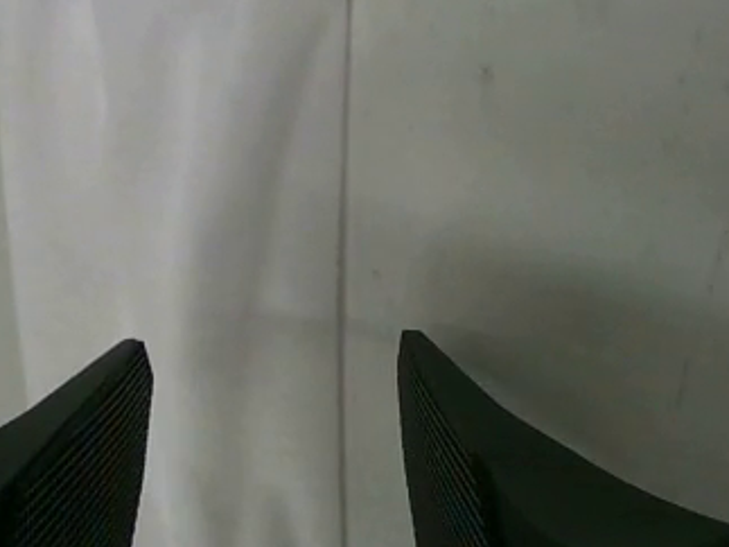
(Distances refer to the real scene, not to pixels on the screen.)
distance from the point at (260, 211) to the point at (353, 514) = 0.06 metres
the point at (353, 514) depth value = 0.18 metres
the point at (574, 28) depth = 0.12 metres
